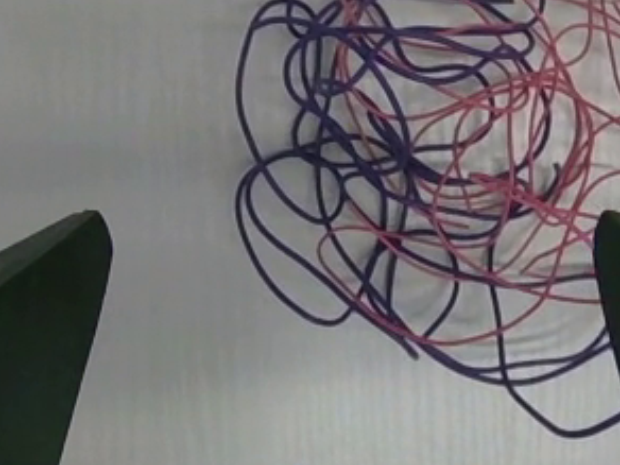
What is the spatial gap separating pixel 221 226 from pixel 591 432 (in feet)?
0.460

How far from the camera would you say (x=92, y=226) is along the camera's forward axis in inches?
5.79

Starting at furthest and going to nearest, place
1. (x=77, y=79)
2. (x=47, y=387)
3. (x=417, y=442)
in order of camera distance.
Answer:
(x=417, y=442) > (x=77, y=79) > (x=47, y=387)

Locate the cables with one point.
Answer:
[449,147]

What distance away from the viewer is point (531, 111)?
0.265m

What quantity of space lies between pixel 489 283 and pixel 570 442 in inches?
2.48

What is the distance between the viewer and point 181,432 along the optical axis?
0.274m

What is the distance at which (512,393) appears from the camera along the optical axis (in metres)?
0.277

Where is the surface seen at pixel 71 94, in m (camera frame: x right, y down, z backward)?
(-0.075, -0.042, -0.256)

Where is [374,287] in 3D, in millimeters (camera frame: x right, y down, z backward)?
(19, 18, -270)

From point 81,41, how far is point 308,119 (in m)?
0.074

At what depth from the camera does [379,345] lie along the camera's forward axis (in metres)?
0.273

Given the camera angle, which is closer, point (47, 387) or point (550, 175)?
point (47, 387)

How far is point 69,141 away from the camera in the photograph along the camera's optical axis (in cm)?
25.8

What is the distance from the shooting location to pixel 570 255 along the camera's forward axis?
27.2 cm

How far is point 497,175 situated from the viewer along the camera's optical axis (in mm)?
266

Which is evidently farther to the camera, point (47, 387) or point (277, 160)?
point (277, 160)
